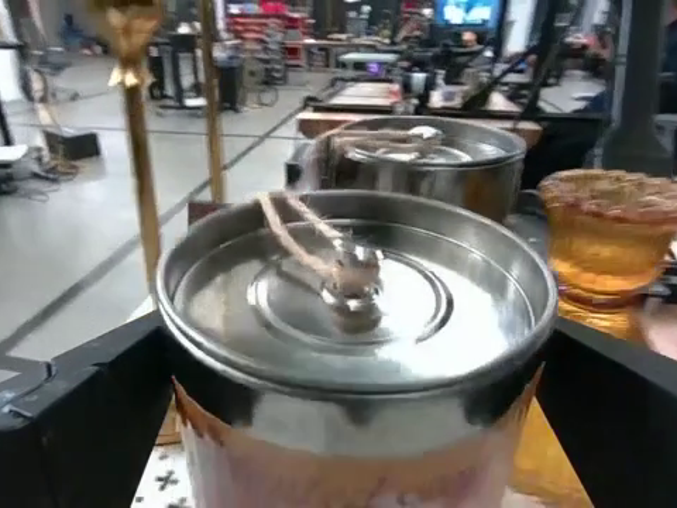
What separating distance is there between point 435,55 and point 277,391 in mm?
1452

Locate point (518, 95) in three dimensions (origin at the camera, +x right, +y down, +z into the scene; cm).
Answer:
(68.1, -60.3, 177.2)

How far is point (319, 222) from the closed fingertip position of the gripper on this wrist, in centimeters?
2.9

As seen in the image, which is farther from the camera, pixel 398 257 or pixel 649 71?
pixel 649 71

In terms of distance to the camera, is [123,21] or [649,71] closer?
[123,21]

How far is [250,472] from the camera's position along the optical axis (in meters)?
0.078

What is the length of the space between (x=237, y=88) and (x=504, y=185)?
18.045ft

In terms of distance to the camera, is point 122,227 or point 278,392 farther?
point 122,227

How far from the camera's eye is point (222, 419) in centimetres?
7.6

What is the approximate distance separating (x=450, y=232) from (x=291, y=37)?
18.256 ft

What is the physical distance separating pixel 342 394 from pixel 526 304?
1.83 inches

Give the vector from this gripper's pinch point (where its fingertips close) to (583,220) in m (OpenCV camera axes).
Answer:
(0.060, -0.029, 0.014)

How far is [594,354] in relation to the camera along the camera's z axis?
0.084m

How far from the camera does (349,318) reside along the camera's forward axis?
0.296 feet

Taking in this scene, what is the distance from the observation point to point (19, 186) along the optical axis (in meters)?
3.053

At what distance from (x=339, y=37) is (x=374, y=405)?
5.333 metres

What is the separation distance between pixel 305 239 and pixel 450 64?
2.011 meters

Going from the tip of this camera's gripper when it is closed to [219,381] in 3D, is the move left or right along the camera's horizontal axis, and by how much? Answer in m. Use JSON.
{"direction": "left", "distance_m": 0.023}

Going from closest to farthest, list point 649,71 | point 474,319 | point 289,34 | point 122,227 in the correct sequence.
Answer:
point 474,319 < point 649,71 < point 122,227 < point 289,34

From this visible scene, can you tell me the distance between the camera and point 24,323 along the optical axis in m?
1.777

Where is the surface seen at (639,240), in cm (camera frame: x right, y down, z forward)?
(7.7, -0.3, 12.0)

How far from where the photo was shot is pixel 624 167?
0.486 m

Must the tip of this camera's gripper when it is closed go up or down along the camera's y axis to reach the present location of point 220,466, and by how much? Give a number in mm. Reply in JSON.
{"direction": "down", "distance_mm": 19}

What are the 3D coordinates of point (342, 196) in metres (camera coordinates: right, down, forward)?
(0.001, -0.015, 0.122)

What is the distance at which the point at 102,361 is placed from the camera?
2.93 inches

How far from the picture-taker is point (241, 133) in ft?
14.292

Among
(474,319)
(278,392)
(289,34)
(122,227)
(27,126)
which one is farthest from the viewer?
(289,34)
